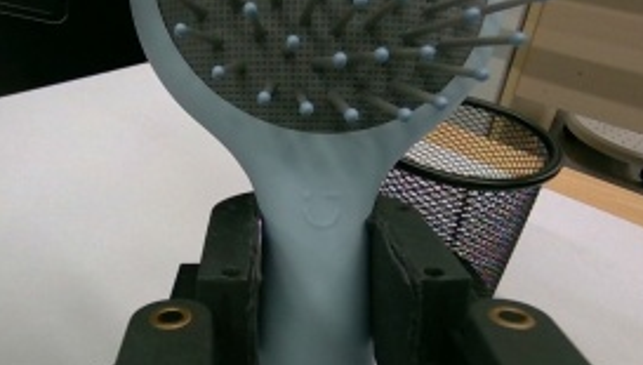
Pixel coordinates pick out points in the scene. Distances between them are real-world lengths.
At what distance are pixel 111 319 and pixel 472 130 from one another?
20.3 centimetres

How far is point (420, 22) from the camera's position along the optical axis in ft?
0.301

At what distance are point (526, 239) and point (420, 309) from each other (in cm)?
29.2

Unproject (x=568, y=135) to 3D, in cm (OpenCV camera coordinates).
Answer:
(90.4, -17.1, 200.3)

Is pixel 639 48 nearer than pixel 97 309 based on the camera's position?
No

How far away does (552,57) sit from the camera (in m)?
1.375

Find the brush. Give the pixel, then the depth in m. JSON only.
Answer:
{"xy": [321, 100], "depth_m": 0.092}

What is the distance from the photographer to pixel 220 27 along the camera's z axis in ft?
0.288

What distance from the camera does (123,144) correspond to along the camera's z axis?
0.393 meters

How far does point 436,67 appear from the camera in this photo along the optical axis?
91 millimetres

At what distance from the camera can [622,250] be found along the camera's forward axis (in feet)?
1.131

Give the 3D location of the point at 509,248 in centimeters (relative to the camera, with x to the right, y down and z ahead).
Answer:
(8.5, 3.0, 24.2)

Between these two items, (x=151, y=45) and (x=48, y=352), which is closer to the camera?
(x=151, y=45)

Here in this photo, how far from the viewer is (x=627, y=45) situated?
1.267 meters

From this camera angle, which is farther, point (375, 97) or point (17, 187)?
point (17, 187)

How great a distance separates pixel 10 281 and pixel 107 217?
0.234ft

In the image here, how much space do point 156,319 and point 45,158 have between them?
34.8 centimetres

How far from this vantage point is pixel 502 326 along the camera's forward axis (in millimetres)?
71
